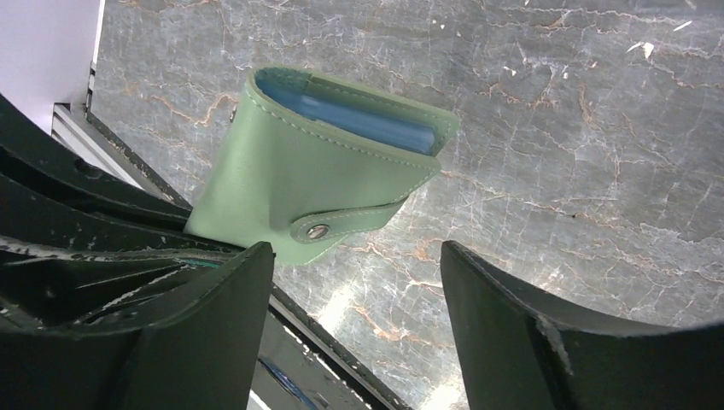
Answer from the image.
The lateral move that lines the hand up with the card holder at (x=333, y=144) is 0.7 cm to the left.
